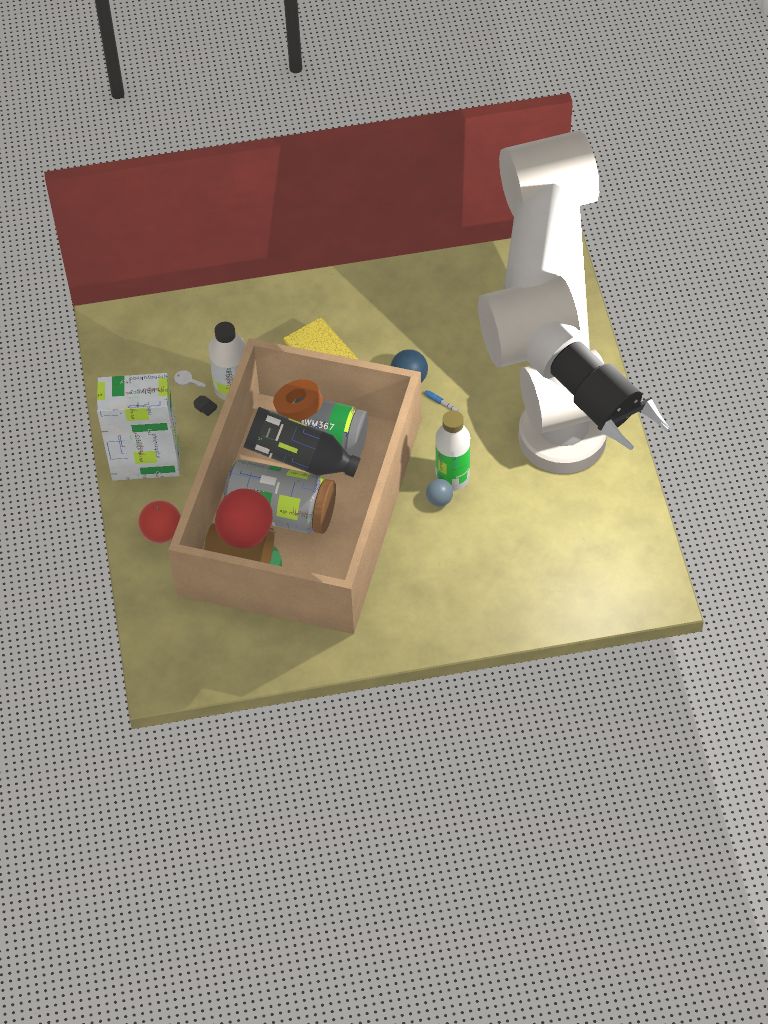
Estimate the real-world distance between the bottle seen at (298, 445) and the ball seen at (439, 492). Answer in feet. Leave out the unit. Answer: 0.7
What's the distance to the bottle seen at (298, 445) from the camera position in feet? Leave out the unit. Answer: 10.0
Say the depth of pixel (67, 854). Answer in feet. Leave out the unit. Answer: 11.9
Given the plug seen at (205, 405) and pixel (2, 445), return the one closer to the camera. Answer: plug seen at (205, 405)
Guess how far the ball seen at (439, 492) is from the lens. Answer in feet. Leave out the unit. Answer: 10.3
Would you say pixel (39, 790) is behind pixel (418, 375), depth-wise, from the camera's view? Answer: Yes
Compute the depth of pixel (287, 619) in camera coordinates. Answer in feet. Leave out the unit. Answer: 10.0
